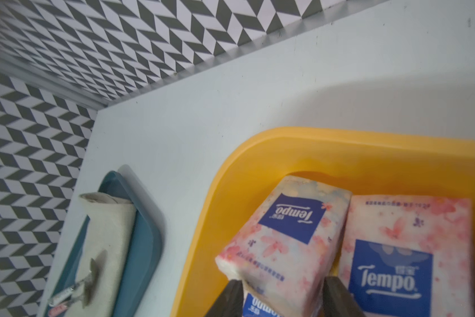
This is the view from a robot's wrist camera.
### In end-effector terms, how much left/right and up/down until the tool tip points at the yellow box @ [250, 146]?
Move 1.3 cm left and 5.5 cm up to align with the yellow box @ [250, 146].

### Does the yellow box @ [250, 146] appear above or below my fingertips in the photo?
The yellow box @ [250, 146] appears above the fingertips in the photo.

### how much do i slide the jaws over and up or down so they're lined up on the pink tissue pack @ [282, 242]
Go 0.4 cm right and 1.6 cm up.

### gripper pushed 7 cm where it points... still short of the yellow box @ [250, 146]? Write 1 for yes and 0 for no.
0

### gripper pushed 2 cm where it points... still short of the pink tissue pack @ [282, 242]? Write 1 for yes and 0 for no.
0

